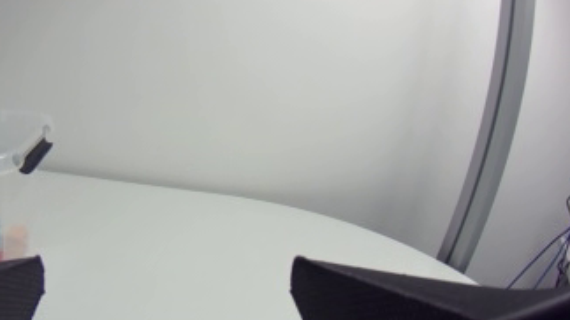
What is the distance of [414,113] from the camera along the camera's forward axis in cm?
86.5

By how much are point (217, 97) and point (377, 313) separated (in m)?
0.712

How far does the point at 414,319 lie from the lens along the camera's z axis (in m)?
0.060

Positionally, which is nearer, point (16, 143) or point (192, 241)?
point (16, 143)

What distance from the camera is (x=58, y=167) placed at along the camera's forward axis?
71.1 cm

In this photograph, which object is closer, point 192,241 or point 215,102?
point 192,241

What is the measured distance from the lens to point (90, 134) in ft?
2.326

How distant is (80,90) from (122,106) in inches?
3.50

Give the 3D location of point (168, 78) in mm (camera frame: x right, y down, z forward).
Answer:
(-214, -155, 716)

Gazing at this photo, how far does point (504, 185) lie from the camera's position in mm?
973

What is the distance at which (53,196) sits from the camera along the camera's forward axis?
59.7 cm

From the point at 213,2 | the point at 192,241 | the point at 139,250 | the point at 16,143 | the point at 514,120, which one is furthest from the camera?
the point at 213,2

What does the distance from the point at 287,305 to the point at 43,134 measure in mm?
360

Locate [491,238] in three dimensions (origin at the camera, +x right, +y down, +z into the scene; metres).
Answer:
(0.602, 0.209, 1.017)

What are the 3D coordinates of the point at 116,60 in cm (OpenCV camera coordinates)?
(-30.5, -18.9, 68.1)

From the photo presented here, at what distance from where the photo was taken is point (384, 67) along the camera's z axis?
816 millimetres

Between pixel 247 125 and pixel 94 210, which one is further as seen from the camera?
pixel 247 125

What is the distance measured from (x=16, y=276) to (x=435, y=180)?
963 millimetres

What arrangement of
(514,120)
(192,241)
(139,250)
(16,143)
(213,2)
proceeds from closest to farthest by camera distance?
1. (16,143)
2. (139,250)
3. (192,241)
4. (514,120)
5. (213,2)

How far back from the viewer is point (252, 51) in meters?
0.741

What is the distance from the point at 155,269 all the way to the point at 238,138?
36.2 cm

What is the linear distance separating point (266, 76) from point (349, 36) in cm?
19.1

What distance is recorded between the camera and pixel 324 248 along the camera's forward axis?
664mm
